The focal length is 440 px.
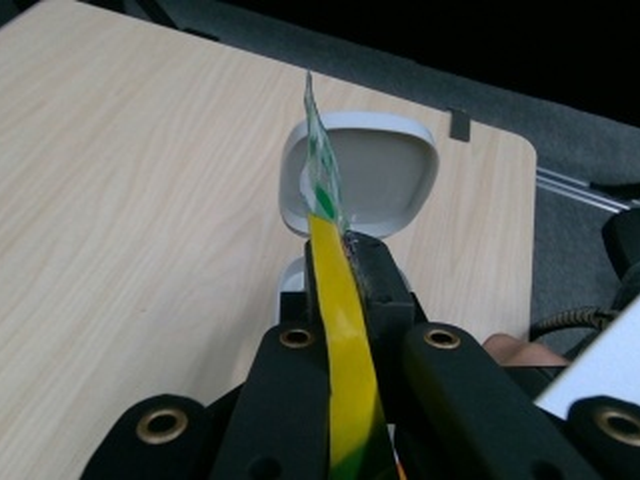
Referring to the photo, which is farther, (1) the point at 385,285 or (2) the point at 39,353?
(2) the point at 39,353

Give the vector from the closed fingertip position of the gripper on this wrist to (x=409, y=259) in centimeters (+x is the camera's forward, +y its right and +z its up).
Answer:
(25.2, 6.9, -0.8)

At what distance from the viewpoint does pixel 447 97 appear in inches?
56.34

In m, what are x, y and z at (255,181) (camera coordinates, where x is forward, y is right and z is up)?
(0.390, -0.059, 0.053)

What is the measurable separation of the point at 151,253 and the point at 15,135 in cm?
18.7

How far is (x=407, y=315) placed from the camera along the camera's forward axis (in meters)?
0.083

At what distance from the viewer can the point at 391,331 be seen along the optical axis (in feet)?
0.268

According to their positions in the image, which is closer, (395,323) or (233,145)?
(395,323)

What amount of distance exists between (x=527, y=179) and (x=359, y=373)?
16.92 inches

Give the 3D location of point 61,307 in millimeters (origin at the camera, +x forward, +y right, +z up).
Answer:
(303, -186, -48)

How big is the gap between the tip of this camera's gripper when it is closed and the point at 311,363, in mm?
48

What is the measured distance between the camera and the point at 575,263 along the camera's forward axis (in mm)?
1169

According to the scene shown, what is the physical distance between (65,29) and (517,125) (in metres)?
1.342

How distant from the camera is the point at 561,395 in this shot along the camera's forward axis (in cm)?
10.5

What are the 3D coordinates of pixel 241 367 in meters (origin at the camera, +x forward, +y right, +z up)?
(0.298, -0.055, -0.088)

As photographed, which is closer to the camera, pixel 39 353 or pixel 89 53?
pixel 39 353

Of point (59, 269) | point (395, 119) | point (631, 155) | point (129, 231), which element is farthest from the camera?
point (631, 155)

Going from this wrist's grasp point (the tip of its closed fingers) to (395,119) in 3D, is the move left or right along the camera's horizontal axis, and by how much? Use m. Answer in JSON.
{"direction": "right", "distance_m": 0.027}

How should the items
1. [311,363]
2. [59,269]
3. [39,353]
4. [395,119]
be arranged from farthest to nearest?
1. [59,269]
2. [39,353]
3. [395,119]
4. [311,363]

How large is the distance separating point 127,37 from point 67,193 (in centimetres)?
22.9

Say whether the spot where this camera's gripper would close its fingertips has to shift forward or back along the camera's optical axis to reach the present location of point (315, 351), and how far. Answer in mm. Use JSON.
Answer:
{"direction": "back", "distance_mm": 43}

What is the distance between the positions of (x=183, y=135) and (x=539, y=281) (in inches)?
39.91

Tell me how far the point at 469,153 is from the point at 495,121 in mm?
1097

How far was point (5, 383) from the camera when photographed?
27.1 cm

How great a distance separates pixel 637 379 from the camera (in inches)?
4.07

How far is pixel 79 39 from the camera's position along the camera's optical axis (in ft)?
1.544

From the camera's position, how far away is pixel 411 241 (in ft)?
1.238
